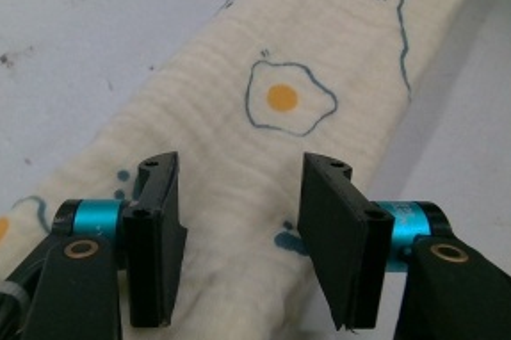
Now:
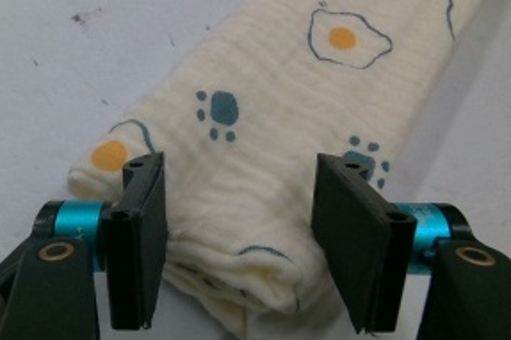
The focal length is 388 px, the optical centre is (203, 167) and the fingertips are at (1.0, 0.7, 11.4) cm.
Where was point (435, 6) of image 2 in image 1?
[388, 51]
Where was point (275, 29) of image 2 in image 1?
[210, 87]
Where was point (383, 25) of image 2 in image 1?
[329, 78]
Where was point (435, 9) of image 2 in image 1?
[387, 55]
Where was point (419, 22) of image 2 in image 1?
[369, 72]
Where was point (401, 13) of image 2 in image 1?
[350, 62]
